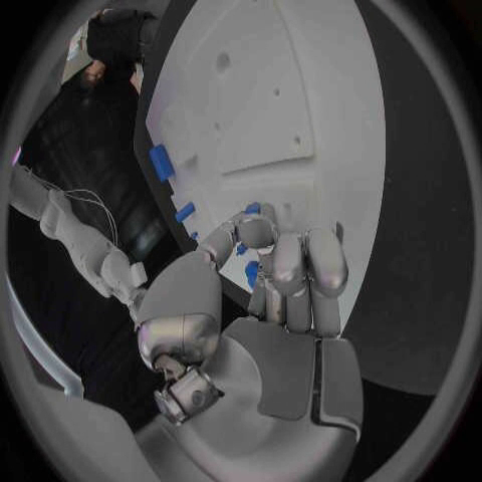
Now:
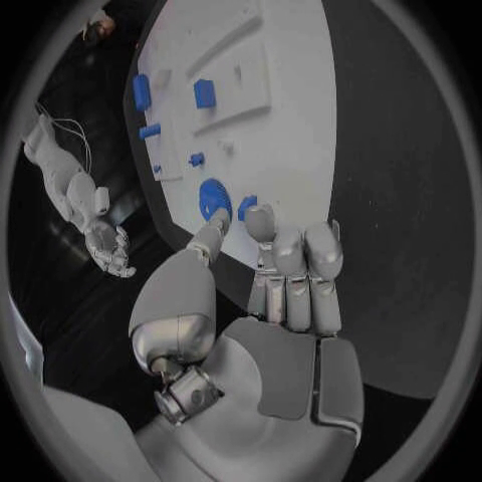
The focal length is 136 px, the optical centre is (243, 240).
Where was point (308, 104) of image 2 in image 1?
[350, 242]
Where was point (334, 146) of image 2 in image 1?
[365, 269]
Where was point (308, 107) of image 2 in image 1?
[350, 244]
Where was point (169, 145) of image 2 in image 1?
[206, 223]
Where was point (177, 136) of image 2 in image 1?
[214, 215]
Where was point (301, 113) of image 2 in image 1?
[343, 247]
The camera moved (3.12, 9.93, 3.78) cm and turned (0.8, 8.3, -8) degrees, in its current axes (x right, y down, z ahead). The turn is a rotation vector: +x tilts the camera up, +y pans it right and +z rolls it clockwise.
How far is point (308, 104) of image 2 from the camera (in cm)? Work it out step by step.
Match in image 1: (350, 242)
Lens distortion: too large to triangulate
Estimated depth: about 7.8 cm
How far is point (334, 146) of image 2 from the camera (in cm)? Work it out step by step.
Match in image 1: (365, 269)
Lens distortion: too large to triangulate
Estimated depth: about 8.2 cm
